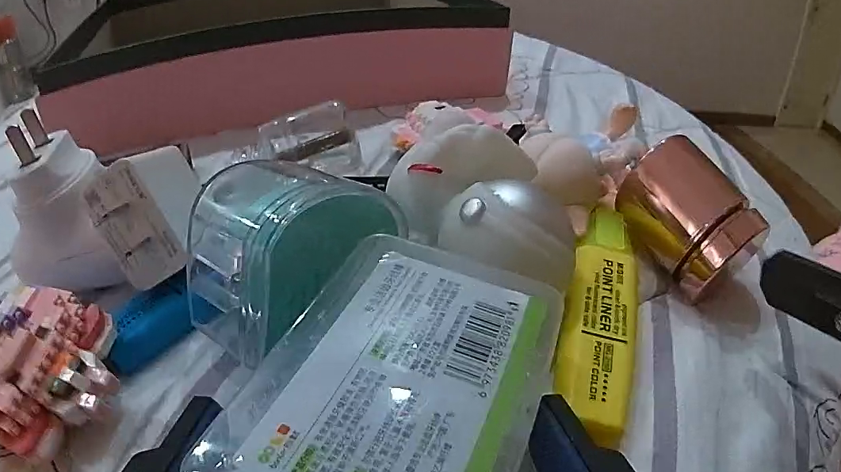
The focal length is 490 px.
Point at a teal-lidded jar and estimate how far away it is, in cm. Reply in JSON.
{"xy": [272, 229], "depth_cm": 11.2}
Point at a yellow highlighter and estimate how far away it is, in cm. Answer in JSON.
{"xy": [602, 300], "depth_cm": 14.0}
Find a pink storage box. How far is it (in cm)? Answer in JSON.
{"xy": [166, 64], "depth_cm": 21.5}
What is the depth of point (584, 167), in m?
0.17
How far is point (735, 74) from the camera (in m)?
1.90
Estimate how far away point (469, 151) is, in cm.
15.2
